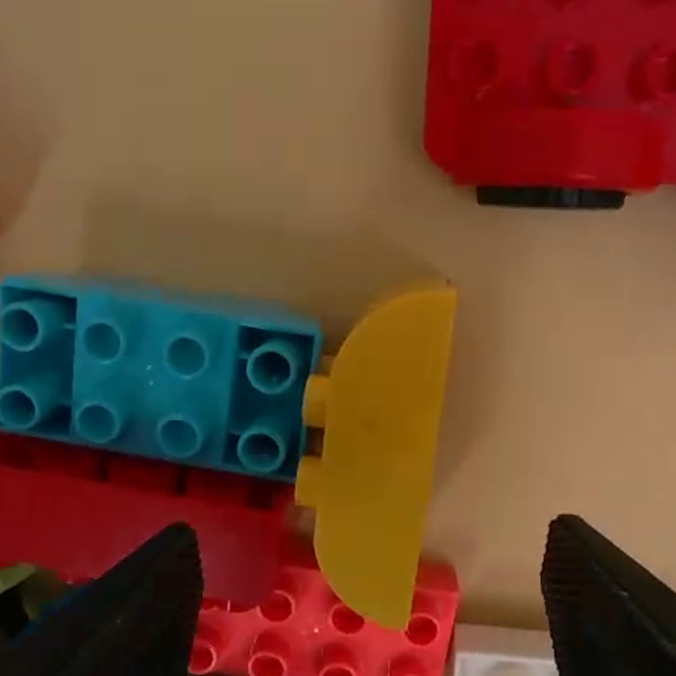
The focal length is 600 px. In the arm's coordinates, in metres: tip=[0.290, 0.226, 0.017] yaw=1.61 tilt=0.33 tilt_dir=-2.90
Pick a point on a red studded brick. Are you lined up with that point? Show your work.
Red studded brick: pixel (328, 643)
Where the gripper would land: (379, 515)
Offset right in the image: about -0.014 m
Offset up in the image: about -0.040 m
Image right, in the arm's axes = (cos(yaw), sin(yaw)) = (cos(1.61), sin(1.61)) = (-0.039, 0.999)
Image up, in the arm's axes = (-sin(yaw), cos(yaw)) = (-0.999, -0.039)
Move = offset right * image right + offset up * image up = -0.014 * (-0.039, 0.999) + (-0.040) * (-0.999, -0.039) = (0.041, -0.012) m
Goal = tip + move = (0.290, 0.226) + (0.041, -0.012) = (0.331, 0.214) m
Length of the move = sqrt(0.041^2 + (-0.012)^2) = 0.043 m
Lined up (within 0.02 m)? 0.043 >= 0.02, so no
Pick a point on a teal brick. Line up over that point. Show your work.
Teal brick: pixel (145, 370)
Where the gripper would land: (379, 515)
Offset right in the image: about -0.046 m
Offset up in the image: about 0.026 m
Image right, in the arm's axes = (cos(yaw), sin(yaw)) = (cos(1.61), sin(1.61)) = (-0.039, 0.999)
Image up, in the arm's axes = (-sin(yaw), cos(yaw)) = (-0.999, -0.039)
Move = offset right * image right + offset up * image up = -0.046 * (-0.039, 0.999) + 0.026 * (-0.999, -0.039) = (-0.024, -0.047) m
Goal = tip + move = (0.290, 0.226) + (-0.024, -0.047) = (0.266, 0.179) m
Length of the move = sqrt((-0.024)^2 + (-0.047)^2) = 0.053 m
Lined up before the move (within 0.02 m)? 0.053 >= 0.02, so no
